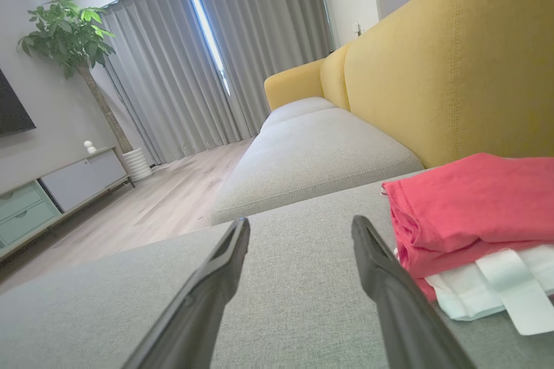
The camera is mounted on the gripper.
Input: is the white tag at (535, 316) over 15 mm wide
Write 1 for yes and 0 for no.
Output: 1
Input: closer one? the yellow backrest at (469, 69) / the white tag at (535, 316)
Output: That would be the white tag.
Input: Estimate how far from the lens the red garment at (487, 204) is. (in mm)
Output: Maybe 204 mm.
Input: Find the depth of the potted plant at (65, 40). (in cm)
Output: 237.8 cm.
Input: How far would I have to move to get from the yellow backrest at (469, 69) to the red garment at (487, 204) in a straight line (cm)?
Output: It comes to 38.3 cm.
